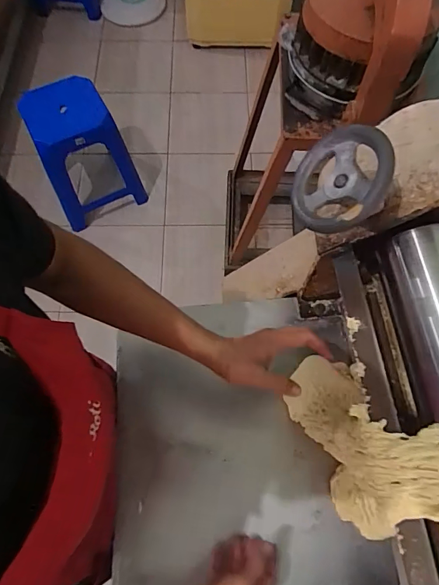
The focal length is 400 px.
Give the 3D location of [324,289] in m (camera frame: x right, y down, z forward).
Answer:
(0.201, -0.006, 0.756)

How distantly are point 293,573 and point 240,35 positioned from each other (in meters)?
2.412

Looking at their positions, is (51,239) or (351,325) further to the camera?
(351,325)

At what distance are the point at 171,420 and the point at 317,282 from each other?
15.83 inches

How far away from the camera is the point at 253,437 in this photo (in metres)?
0.781

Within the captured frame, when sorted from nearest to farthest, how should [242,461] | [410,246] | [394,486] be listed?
[394,486]
[410,246]
[242,461]

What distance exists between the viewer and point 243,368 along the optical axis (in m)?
0.526

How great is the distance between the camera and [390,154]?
0.395 metres

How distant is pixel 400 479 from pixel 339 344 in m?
0.355

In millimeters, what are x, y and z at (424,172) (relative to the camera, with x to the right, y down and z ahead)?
(237, -139, 451)

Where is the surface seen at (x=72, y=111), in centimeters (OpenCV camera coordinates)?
(-53.0, -65.4, 142.7)

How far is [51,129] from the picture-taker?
1.407 metres

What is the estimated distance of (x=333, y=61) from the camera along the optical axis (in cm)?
85.7

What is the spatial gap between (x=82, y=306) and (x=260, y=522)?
18.25 inches

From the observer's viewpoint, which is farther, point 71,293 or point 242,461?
point 242,461

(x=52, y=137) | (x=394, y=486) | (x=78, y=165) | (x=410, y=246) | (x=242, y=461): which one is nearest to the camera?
(x=394, y=486)

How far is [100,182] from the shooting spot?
6.821 ft

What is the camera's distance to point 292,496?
680 millimetres

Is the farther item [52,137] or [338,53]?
[52,137]

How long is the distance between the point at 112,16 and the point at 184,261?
5.561 feet

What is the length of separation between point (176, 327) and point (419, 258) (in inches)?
12.65

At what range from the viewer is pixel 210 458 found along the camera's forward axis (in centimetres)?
77.8

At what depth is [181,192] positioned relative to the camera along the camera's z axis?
1882 mm
